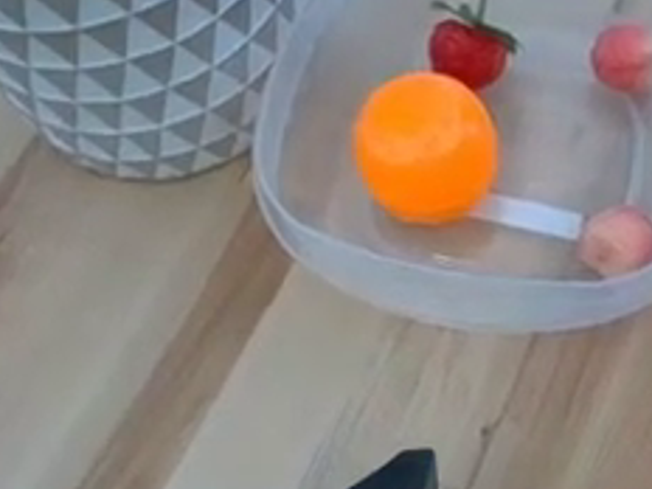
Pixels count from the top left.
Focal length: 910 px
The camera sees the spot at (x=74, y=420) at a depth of 35 centimeters.
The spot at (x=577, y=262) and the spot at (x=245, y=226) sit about 13 centimeters from each other.
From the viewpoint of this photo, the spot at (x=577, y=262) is 34 centimeters away.
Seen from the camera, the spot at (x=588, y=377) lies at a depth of 32 centimeters.
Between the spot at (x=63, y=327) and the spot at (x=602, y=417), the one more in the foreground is the spot at (x=602, y=417).
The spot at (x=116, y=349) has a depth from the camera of 36 centimeters.
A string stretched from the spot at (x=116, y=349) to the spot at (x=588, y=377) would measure 18 centimeters.
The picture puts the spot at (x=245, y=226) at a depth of 38 centimeters.
